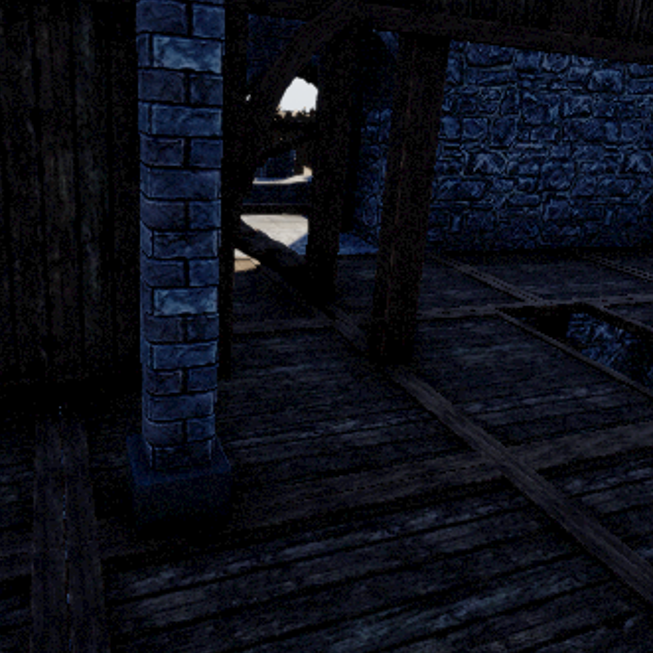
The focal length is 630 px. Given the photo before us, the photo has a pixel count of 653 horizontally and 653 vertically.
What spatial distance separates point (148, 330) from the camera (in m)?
3.34

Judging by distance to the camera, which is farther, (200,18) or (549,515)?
(549,515)

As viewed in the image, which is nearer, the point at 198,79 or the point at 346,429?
the point at 198,79

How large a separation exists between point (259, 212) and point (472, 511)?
13.9 feet

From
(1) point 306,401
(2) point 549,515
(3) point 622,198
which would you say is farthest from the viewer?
(3) point 622,198

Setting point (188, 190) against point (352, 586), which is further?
point (352, 586)

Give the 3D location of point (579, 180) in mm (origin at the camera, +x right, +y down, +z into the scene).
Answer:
(4717, -2767, 11609)

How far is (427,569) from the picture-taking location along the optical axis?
3.61 m

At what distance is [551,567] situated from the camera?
3.70m

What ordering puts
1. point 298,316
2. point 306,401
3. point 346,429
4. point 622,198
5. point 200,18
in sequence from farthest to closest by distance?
point 622,198, point 298,316, point 306,401, point 346,429, point 200,18

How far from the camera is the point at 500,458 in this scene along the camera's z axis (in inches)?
185

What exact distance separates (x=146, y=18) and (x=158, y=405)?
1.95m

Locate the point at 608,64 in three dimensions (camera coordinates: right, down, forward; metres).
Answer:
(5.04, -4.72, 10.95)

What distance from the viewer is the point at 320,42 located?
464 centimetres

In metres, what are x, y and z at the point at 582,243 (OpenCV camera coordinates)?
(4.99, -1.66, 12.18)

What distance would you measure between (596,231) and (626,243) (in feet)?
2.93

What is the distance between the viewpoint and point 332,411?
207 inches

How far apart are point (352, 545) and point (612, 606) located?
1.42 meters

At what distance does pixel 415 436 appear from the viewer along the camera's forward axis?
16.3ft

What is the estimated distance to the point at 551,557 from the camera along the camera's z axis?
378cm

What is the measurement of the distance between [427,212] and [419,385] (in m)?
1.58

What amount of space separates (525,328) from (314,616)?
5.07 meters

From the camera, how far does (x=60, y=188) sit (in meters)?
4.37
